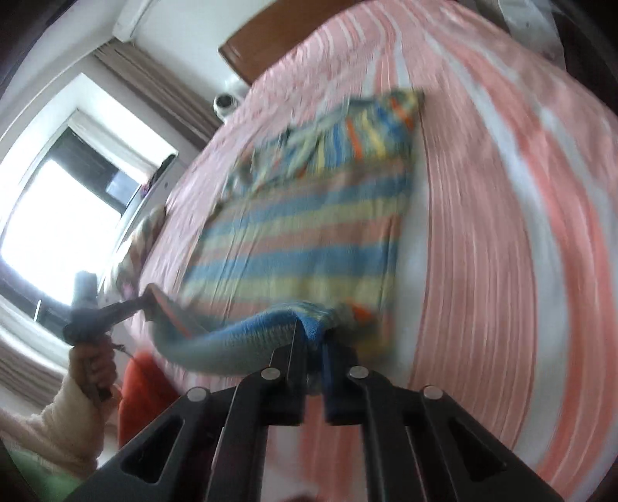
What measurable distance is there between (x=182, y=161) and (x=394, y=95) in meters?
2.494

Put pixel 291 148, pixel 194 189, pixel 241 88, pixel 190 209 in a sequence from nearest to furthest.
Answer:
pixel 291 148
pixel 190 209
pixel 194 189
pixel 241 88

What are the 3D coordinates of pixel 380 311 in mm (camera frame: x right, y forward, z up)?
(46, 152, -31)

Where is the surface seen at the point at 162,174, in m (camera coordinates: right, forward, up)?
(-1.519, 1.944, 0.917)

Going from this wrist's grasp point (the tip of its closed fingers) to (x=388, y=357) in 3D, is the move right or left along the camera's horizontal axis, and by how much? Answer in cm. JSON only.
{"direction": "right", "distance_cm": 4.6}

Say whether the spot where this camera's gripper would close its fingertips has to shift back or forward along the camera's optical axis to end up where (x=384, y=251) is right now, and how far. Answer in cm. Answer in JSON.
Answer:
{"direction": "forward", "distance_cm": 4.5}

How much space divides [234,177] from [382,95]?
34.0 centimetres

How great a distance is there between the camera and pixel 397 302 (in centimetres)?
15.0

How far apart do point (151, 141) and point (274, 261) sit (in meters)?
2.750

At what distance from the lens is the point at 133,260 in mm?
664

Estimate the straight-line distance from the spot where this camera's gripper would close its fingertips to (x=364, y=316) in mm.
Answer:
39

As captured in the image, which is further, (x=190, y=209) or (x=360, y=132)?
(x=190, y=209)

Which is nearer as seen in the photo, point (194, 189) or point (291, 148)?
point (291, 148)

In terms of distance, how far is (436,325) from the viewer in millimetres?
127

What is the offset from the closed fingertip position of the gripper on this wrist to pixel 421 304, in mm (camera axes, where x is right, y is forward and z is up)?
(69, 9, 11)

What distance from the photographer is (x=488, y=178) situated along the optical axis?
147 mm

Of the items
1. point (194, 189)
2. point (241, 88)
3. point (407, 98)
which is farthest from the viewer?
point (241, 88)

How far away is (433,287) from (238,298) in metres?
0.191

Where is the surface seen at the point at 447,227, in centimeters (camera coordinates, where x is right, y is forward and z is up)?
(9.9, 15.3, 2.7)

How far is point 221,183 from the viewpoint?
0.511m

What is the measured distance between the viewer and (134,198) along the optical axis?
2240mm

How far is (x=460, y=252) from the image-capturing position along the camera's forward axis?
0.139 meters

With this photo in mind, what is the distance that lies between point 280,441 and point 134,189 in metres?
3.343

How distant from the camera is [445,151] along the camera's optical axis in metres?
0.186

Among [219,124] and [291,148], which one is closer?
[291,148]

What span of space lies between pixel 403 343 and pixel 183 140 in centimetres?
277.5

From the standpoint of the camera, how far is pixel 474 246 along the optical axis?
0.439ft
